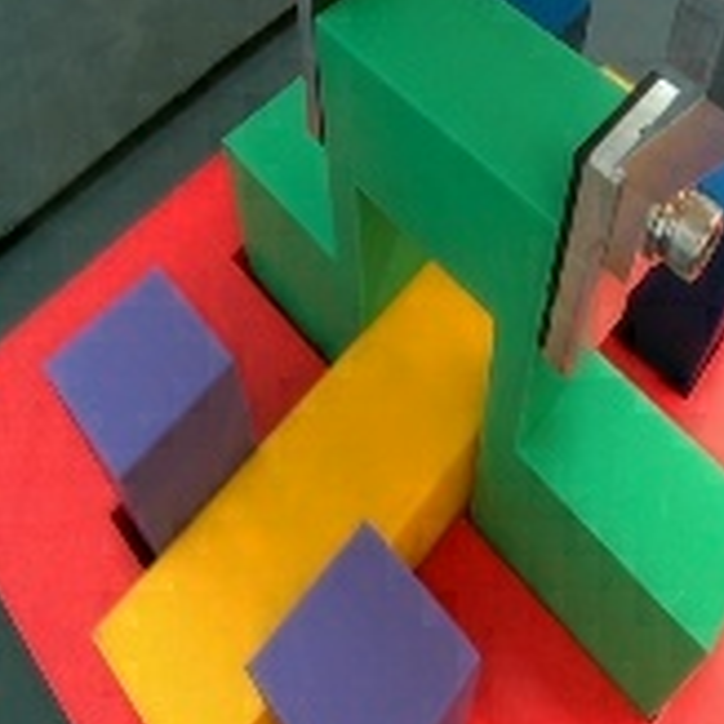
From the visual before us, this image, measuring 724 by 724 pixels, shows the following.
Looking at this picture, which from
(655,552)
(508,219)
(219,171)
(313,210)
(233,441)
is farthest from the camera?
(219,171)

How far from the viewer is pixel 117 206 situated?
1.066 ft

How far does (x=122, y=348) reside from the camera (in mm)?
156

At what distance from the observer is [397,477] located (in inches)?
6.59

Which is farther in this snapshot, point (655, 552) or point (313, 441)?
point (313, 441)

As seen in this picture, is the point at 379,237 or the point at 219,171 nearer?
the point at 379,237

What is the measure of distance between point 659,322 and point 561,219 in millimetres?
102

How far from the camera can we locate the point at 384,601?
0.416 ft

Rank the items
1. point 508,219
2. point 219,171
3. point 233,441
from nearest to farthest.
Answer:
point 508,219, point 233,441, point 219,171

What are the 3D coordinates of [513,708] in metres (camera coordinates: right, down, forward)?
(0.038, 0.064, 0.171)

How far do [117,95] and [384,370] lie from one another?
21.5cm

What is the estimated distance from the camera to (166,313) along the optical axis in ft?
0.52

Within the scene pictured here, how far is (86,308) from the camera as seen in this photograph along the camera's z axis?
0.758 ft

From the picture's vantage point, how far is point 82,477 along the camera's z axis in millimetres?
205

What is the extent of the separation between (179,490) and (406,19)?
0.09 m

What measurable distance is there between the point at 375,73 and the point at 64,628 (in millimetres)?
134

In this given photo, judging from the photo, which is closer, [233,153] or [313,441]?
[313,441]

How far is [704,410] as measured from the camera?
202 millimetres

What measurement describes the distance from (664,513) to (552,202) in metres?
0.07

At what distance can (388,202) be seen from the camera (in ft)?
0.50

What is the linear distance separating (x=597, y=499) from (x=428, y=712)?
57mm

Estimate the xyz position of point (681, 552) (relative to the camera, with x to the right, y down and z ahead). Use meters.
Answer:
(0.069, 0.031, 0.145)

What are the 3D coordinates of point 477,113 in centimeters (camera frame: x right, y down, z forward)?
(2.1, -3.4, 12.6)
